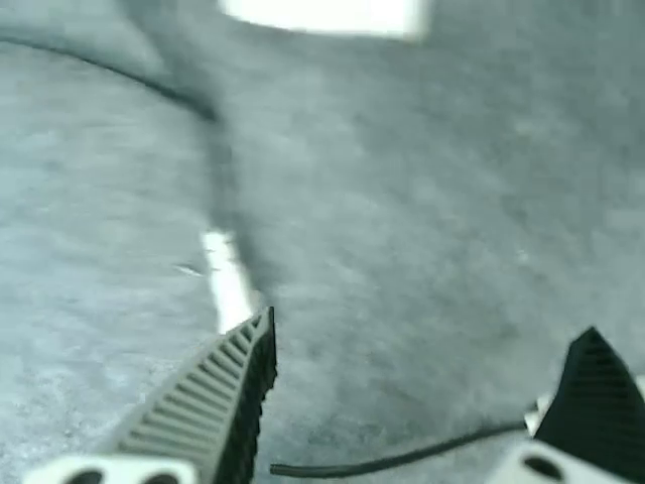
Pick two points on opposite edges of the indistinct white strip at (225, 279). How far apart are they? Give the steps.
Physical size ≈ 1.6 cm
Endpoints: (208, 283), (247, 276)
Apparent size = √((247 - 208)² + (283 - 276)²) = 40 px
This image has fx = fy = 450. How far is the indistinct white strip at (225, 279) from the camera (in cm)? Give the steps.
Distance = focal length · physical size / apparent size = 450 · 1.6 / 40 = 18.0 cm
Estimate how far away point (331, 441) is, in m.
0.232
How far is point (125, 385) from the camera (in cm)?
21.2
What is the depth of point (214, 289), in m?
0.186
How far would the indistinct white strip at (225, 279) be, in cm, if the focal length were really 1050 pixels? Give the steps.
Distance = focal length · physical size / apparent size = 1050 · 1.6 / 40 = 42.0 cm
